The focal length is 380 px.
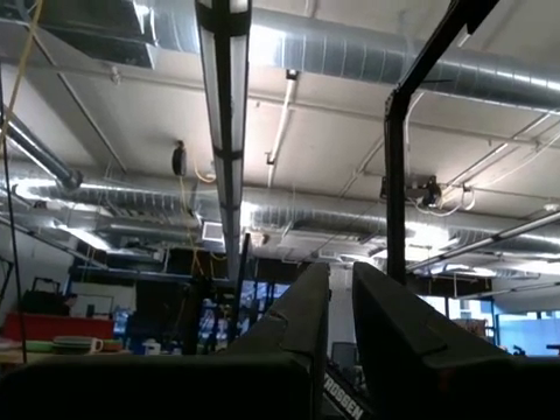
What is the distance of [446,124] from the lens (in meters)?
3.264

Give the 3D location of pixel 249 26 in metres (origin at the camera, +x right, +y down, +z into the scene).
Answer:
(-0.125, -0.755, 1.570)

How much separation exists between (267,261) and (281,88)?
10.238ft

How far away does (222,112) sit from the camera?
6.885ft

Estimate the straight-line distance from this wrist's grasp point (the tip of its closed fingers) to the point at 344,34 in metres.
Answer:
2.119

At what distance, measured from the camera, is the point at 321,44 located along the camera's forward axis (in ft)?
6.516

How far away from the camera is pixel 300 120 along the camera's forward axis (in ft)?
11.557

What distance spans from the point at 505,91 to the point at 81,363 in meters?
2.584

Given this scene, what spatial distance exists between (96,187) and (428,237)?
4.227 metres

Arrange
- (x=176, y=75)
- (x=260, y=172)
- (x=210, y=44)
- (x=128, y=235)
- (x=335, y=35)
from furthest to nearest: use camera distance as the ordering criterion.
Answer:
(x=128, y=235)
(x=260, y=172)
(x=176, y=75)
(x=335, y=35)
(x=210, y=44)

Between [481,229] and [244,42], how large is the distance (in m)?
4.165

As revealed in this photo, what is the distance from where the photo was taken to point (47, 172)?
475.3 cm

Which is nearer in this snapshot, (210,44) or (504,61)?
(210,44)

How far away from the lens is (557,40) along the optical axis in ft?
7.605

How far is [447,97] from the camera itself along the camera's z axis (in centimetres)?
294.7

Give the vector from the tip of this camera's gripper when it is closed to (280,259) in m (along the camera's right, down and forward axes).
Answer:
(-0.001, 0.738, 5.695)

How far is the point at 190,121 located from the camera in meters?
3.740

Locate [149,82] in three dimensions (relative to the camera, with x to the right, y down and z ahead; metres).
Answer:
(-1.089, -1.076, 3.282)

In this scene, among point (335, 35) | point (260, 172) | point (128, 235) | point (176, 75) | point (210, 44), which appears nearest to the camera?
point (210, 44)

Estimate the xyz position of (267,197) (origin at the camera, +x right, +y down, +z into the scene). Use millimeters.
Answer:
(-147, -154, 4838)

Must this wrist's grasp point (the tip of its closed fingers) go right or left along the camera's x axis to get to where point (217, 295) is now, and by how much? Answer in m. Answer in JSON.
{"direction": "left", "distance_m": 0.274}

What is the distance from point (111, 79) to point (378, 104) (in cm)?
226.1

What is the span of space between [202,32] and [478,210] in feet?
14.286

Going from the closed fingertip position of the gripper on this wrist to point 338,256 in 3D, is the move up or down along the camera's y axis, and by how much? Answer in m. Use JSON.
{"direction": "down", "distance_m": 0.681}

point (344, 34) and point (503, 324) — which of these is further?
point (503, 324)

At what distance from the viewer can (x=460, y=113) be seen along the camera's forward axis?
3.103m

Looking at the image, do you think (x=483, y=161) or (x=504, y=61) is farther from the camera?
(x=483, y=161)
